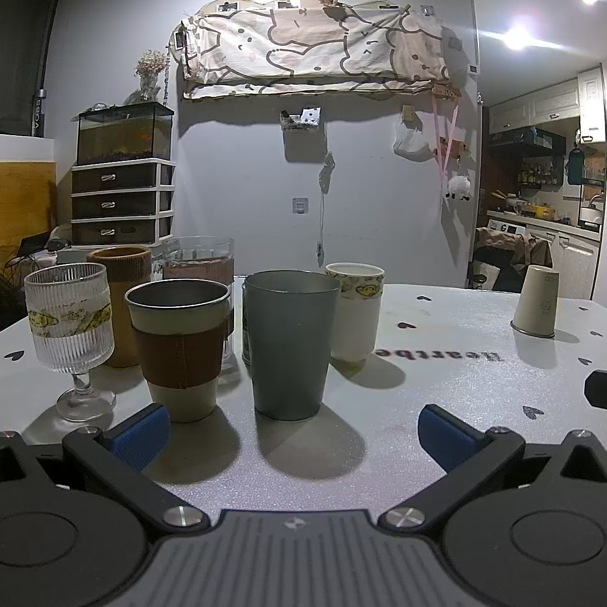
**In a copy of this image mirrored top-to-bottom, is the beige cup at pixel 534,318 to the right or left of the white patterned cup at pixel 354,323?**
right

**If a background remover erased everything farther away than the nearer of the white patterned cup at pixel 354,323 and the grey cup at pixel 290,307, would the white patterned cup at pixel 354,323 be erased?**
yes

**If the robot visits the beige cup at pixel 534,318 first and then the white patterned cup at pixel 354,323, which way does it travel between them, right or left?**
left

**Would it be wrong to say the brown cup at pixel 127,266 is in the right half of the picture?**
yes

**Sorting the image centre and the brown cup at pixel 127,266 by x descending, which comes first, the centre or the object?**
the centre

